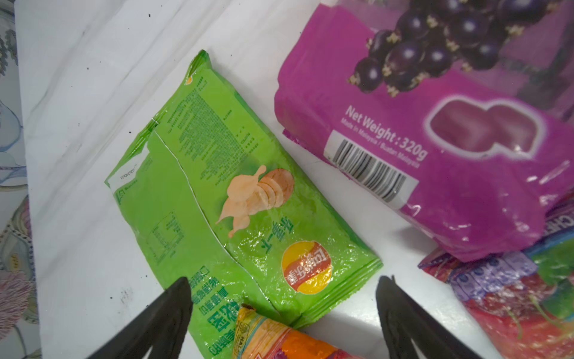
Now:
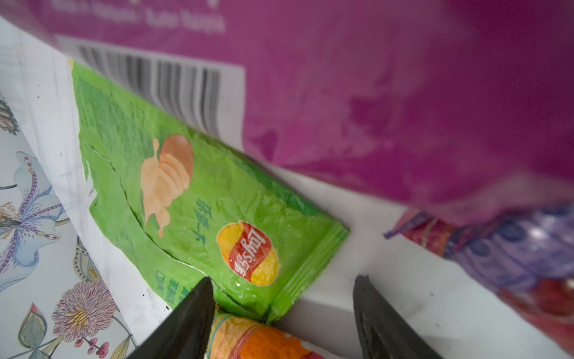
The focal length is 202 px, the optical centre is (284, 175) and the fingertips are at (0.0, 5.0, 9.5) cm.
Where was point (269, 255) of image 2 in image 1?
[325, 270]
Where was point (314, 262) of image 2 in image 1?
[354, 282]
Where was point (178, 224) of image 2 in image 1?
[253, 231]
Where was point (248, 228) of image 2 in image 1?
[317, 247]
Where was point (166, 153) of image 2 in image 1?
[270, 178]
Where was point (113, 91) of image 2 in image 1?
[228, 118]
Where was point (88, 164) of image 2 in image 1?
[147, 153]
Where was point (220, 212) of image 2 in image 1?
[299, 230]
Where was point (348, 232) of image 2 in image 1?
[381, 265]
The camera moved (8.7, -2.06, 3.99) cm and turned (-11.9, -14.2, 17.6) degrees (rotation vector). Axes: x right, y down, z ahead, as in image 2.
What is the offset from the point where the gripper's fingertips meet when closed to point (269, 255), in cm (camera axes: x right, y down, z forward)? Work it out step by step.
Match in image 1: (325, 270)
Lens distortion: small
Without the rotation = (325, 270) rotated by (11.9, 14.2, -17.6) degrees = (398, 205)
Parallax in x = 398 - 269 = 129 px
Pixels from centre = 398 - 284 = 114 px
Depth = (focal length × move right - pixels from centre × move ahead) / parallax = (202 × 8.7 - 114 × 3.99) / 129 = (1757.4 - 454.86) / 129 = 1302.54 / 129 = 10.1 cm
Right of the camera ≈ -0.7 cm
Down from the camera ≈ 3.8 cm
Offset = (right, down, depth) - fingertips = (-0.7, 3.8, 10.1) - (0.0, 5.0, 9.5) = (-0.7, -1.2, 0.6) cm
Between the fingers? maybe
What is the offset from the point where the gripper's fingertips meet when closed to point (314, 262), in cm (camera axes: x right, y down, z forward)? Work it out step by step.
Match in image 1: (354, 282)
Lens distortion: small
Without the rotation = (354, 282) rotated by (11.9, 14.2, -17.6) degrees = (434, 210)
Parallax in x = 434 - 314 = 120 px
Pixels from centre = 434 - 284 = 150 px
Depth = (focal length × move right - pixels from centre × move ahead) / parallax = (202 × 8.7 - 150 × 3.99) / 120 = (1757.4 - 598.5) / 120 = 1158.9 / 120 = 9.7 cm
Right of the camera ≈ 1.5 cm
Down from the camera ≈ 3.9 cm
Offset = (right, down, depth) - fingertips = (1.5, 3.9, 9.7) - (0.0, 5.0, 9.5) = (1.5, -1.1, 0.2) cm
Between the fingers? maybe
